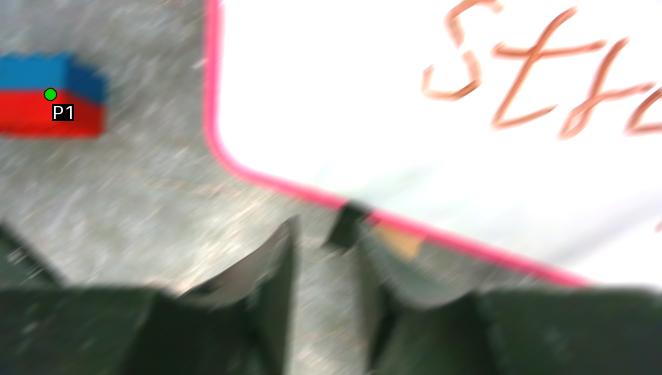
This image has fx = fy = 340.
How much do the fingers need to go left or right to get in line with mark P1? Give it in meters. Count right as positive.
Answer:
-0.152
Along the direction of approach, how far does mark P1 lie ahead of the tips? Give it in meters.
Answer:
0.076
